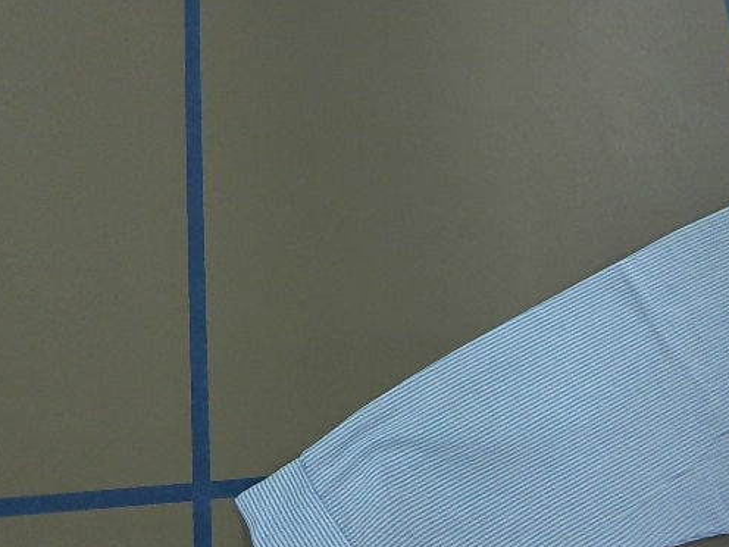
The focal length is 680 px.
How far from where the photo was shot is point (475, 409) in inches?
16.25

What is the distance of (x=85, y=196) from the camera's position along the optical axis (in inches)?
16.71

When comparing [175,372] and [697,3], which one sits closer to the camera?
[175,372]

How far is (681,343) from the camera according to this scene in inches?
17.35

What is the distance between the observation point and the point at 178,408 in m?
0.396

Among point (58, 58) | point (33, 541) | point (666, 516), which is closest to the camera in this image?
point (33, 541)

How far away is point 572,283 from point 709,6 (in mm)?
252

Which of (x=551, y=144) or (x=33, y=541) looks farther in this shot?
(x=551, y=144)

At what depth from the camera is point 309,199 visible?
17.34 inches

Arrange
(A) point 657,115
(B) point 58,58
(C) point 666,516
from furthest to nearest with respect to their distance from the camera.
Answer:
(A) point 657,115, (B) point 58,58, (C) point 666,516

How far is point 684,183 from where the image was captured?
1.556ft

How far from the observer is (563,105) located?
48.0 centimetres

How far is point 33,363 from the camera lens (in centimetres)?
39.3

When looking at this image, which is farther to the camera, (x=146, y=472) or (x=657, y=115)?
(x=657, y=115)

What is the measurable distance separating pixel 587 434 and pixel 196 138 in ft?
1.012

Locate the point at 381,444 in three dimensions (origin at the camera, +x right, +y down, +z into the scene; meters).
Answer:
(0.010, 0.101, 0.401)

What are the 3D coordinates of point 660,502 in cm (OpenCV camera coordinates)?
(18.0, 13.9, 41.0)

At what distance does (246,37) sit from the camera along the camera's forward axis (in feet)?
1.534

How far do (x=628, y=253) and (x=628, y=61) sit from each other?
14.7 cm

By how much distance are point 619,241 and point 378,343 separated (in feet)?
0.583

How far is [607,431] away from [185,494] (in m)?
0.255

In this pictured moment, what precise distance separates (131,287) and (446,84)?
0.248 meters

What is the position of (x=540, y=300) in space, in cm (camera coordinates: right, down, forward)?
(11.3, 1.8, 43.9)
